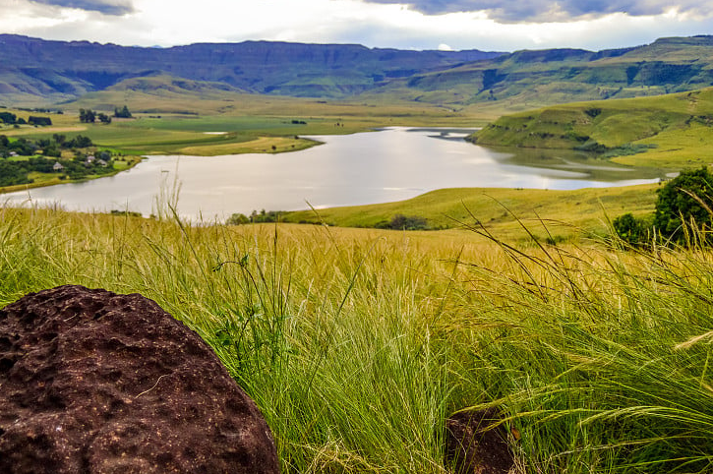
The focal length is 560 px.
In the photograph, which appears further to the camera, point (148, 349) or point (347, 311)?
point (347, 311)

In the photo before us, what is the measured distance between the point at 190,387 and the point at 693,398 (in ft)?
6.88

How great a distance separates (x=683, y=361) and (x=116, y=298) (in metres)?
2.65

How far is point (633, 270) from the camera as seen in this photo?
13.2 ft

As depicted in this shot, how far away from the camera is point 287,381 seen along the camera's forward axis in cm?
284

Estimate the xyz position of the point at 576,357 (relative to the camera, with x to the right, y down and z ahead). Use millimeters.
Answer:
(946, 518, 2399)

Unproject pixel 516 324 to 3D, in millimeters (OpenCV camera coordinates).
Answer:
(876, 476, 3051)

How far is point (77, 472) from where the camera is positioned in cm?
180

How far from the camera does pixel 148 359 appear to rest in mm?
2269

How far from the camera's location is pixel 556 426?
2.82 m

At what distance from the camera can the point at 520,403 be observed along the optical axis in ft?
9.36

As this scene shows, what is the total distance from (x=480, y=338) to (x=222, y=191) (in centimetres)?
7351

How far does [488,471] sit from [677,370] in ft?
3.09

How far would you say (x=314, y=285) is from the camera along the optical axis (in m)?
4.87

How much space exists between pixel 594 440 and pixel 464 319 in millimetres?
1043

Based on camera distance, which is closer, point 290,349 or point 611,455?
point 611,455

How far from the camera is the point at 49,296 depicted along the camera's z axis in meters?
2.58

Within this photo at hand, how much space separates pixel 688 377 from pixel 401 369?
51.3 inches

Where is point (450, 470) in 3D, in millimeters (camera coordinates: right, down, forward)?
(424, 1050, 2507)

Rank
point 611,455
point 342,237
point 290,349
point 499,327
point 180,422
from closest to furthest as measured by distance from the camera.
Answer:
point 180,422
point 611,455
point 290,349
point 499,327
point 342,237

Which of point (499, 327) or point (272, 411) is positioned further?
point (499, 327)

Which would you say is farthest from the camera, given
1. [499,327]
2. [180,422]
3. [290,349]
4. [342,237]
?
[342,237]

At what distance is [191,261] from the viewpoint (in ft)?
17.6
